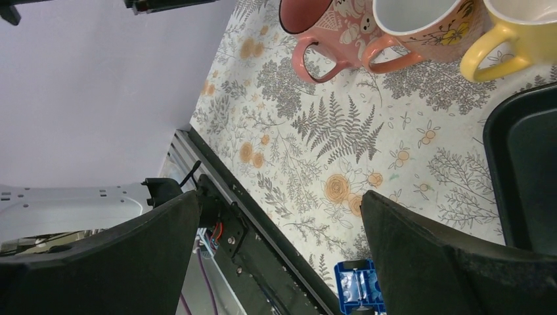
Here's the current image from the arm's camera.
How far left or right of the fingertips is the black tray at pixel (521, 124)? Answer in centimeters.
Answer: right: 21.8 cm
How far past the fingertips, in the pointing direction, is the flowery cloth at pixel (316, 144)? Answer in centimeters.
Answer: 20.8 cm
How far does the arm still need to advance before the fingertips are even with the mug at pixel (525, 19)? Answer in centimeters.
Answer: 11.3 cm
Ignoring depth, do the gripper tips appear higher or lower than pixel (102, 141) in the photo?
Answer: lower
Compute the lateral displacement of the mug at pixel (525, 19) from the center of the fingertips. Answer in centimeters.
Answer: right: 16.5 cm
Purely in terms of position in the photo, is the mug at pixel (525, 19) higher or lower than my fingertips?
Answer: higher
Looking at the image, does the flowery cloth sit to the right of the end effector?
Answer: yes
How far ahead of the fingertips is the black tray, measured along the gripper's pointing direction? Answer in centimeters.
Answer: 10.7 cm
